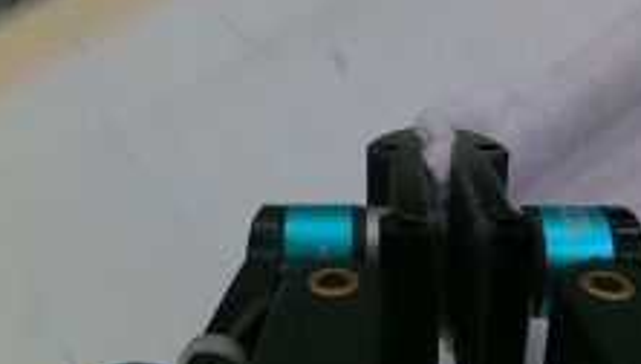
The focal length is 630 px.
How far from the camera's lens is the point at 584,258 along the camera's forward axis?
79 millimetres

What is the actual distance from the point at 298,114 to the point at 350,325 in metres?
0.192

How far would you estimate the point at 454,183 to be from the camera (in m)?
0.097

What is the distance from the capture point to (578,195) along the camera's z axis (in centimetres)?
20.8

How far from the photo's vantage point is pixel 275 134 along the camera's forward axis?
0.249 m

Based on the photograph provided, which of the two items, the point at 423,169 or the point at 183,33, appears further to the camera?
the point at 183,33

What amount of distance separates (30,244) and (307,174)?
104mm

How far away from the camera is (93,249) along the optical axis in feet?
0.765

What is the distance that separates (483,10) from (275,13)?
94 mm

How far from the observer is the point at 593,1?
26.1 centimetres

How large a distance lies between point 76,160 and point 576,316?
0.229 metres

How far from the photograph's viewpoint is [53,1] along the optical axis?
1.092ft

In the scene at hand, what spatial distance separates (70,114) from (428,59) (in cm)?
15.2

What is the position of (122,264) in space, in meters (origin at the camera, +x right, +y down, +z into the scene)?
(-0.069, 0.029, 0.228)

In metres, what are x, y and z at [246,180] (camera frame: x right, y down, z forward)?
(-0.027, -0.001, 0.239)

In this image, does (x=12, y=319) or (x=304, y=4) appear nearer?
(x=12, y=319)

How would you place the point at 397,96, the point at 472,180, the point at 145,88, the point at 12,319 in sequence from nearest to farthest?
the point at 472,180 < the point at 12,319 < the point at 397,96 < the point at 145,88

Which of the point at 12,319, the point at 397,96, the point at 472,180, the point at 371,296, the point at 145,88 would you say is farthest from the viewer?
the point at 145,88

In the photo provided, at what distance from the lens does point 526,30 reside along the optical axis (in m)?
0.258

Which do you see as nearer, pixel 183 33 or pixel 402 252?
pixel 402 252

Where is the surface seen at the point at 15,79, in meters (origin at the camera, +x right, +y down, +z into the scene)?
(-0.135, -0.046, 0.289)

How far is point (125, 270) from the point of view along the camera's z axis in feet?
0.743
